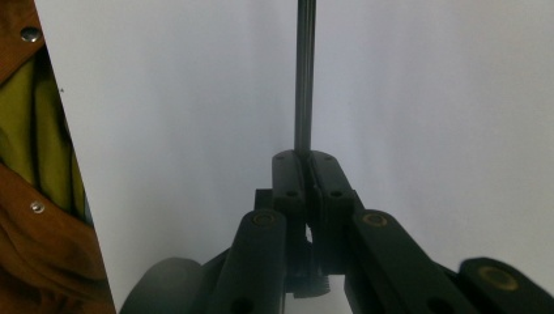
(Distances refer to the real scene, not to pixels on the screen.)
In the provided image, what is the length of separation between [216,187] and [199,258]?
4.9 cm

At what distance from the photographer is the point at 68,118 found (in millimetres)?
184

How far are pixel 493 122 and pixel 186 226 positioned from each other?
0.20 meters

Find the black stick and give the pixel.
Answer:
(303, 72)

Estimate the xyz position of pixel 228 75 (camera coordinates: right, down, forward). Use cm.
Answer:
(-3.0, -5.0, 17.4)

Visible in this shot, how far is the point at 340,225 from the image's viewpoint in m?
0.08

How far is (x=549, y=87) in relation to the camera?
6.33 inches

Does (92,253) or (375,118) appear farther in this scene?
(92,253)

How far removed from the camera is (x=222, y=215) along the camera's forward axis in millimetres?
184

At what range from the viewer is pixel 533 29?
0.520ft

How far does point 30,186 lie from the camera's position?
0.23 meters

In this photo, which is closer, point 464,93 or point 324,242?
point 324,242

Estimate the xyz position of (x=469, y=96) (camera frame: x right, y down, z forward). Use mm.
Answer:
(113, -35, 165)

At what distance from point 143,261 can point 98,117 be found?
100 mm

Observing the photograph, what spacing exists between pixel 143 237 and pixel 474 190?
21.3cm

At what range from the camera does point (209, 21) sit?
171mm

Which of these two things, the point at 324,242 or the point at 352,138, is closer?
the point at 324,242

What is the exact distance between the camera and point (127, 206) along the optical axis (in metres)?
0.19
